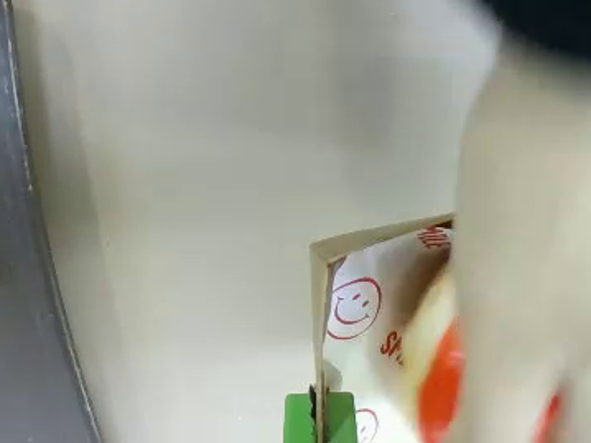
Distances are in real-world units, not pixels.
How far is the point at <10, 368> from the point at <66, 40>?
18.5 centimetres

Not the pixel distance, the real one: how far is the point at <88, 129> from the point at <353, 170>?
13.1 centimetres

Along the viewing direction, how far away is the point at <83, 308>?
30.8 centimetres

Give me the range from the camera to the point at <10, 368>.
31.1 centimetres

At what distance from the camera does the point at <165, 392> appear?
33.2 centimetres

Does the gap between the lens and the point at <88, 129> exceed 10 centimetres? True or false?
True

